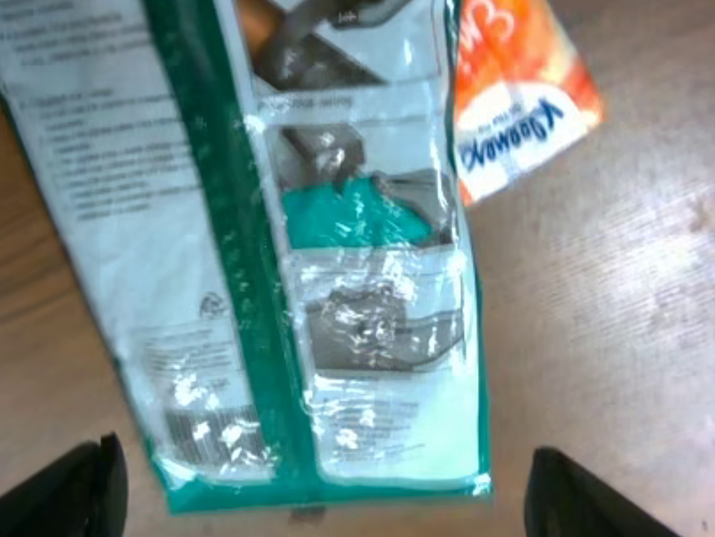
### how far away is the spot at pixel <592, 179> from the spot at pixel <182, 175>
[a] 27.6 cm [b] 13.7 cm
b

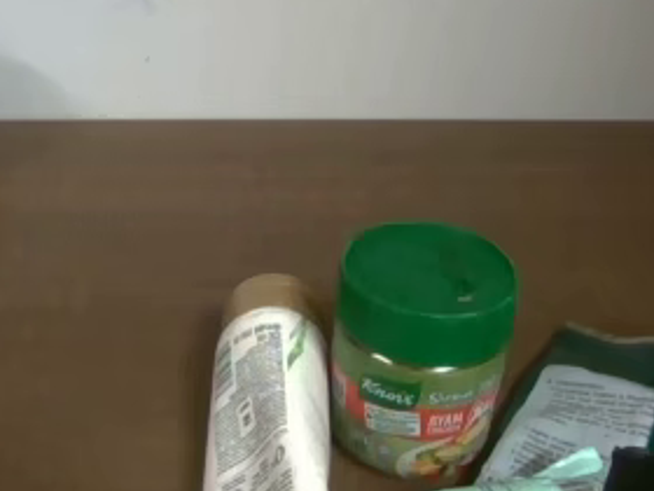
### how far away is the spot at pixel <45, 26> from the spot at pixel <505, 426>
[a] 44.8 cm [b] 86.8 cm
a

